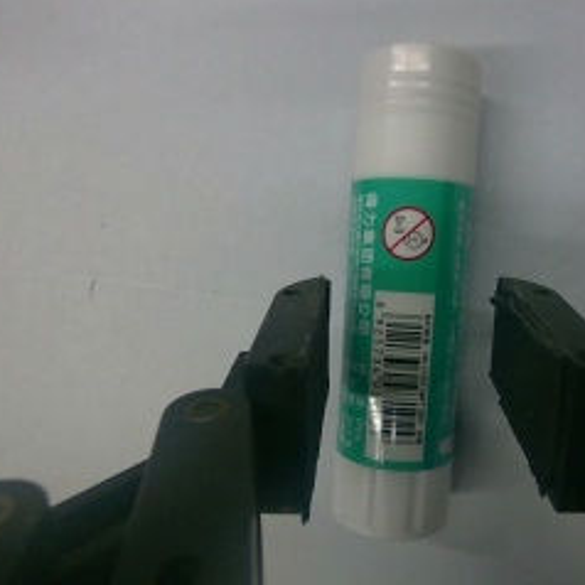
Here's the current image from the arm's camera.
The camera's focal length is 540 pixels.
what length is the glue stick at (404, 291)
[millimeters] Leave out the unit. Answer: 97
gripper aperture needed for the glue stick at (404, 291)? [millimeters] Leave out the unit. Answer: 23
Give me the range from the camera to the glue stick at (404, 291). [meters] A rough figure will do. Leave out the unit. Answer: 0.10
